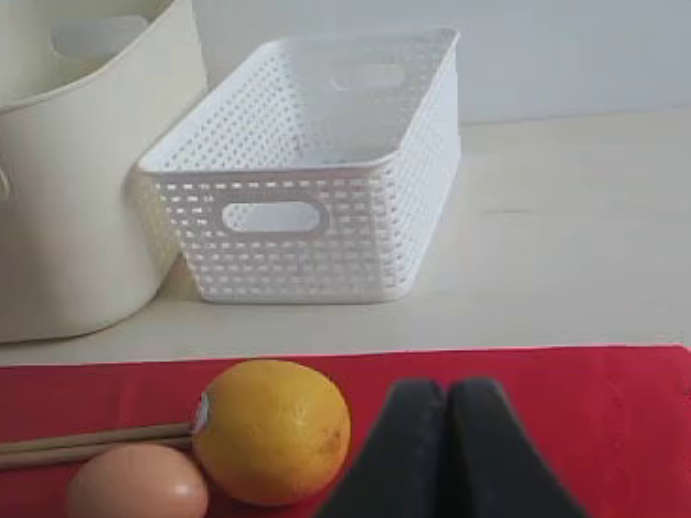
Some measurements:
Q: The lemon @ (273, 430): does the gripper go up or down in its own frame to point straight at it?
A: Down.
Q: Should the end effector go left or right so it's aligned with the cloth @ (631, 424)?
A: Right.
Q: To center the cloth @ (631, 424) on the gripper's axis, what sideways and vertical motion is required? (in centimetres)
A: 8.2 cm to the right and 15.6 cm down.
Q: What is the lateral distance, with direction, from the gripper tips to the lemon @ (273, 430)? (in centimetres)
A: 6.2 cm to the left.
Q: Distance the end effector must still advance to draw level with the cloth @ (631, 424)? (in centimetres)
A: 23.0 cm.
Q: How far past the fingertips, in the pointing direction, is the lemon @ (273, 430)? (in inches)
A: 8.0 in.
